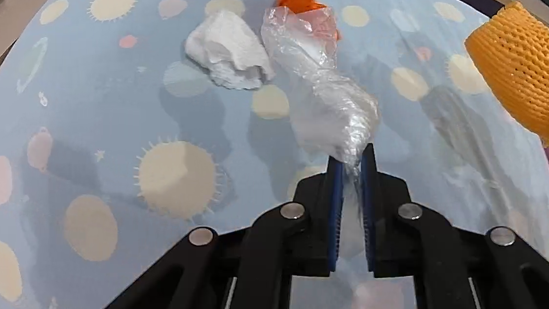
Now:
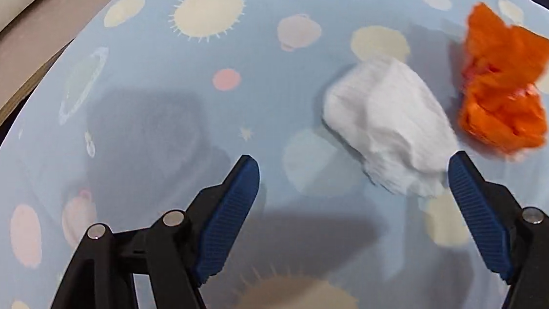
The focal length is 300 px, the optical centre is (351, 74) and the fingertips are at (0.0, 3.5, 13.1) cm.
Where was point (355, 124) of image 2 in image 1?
[203, 51]
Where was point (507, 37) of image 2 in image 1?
out of view
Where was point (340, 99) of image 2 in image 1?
[194, 39]
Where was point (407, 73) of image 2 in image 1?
[232, 16]
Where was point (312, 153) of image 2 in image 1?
[180, 74]
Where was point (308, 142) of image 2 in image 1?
[178, 68]
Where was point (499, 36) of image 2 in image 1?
out of view
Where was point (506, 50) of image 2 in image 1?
out of view
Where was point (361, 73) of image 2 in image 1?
[206, 22]
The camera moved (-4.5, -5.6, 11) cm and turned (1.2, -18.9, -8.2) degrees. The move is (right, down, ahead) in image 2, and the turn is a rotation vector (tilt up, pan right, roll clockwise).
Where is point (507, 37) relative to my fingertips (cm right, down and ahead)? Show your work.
Match in image 1: out of view, so can't triangulate
Estimated depth ≈ 15.6 cm
Right of the camera ≈ 9.0 cm
Down from the camera ≈ -2.1 cm
From the fingertips = (right, down, depth) − fingertips = (9.0, -2.1, 15.6) − (0.0, 3.5, 13.1) = (9.0, -5.6, 2.5) cm
Is that point where the fingertips would close? no
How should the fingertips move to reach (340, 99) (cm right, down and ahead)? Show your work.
Match in image 1: (194, 39)
Lens distortion: too large to triangulate
Estimated depth ≈ 17.6 cm
Right of the camera = (x − centre x) × depth / focal length = (340 − 351) × 17.6 / 300 = -0.6 cm
Down from the camera = (y − centre y) × depth / focal length = (99 − 74) × 17.6 / 300 = 1.5 cm
From the fingertips = (right, down, depth) − fingertips = (-0.6, 1.5, 17.6) − (0.0, 3.5, 13.1) = (-0.6, -2.0, 4.5) cm
Is that point where the fingertips would close? no
